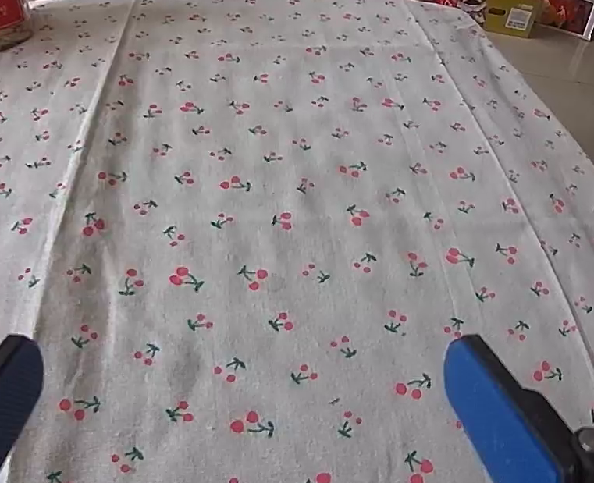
The point at (380, 95) sits 0.373 m from the camera.
A straight line from the point at (203, 27) to the point at (6, 361) would be 0.406 m long.
The segment joining the point at (269, 280) and the point at (368, 297) has a length of 0.053 m.
The actual distance between the point at (380, 95) and the point at (1, 240) is close to 0.298 m.
For the point at (203, 27) versus the point at (449, 289), closer to the camera is the point at (449, 289).
Looking at the point at (6, 361) and the point at (1, 240), what sits nearer the lens is the point at (6, 361).
Seen from the camera, the point at (368, 297) lies at a depth of 0.253 m.
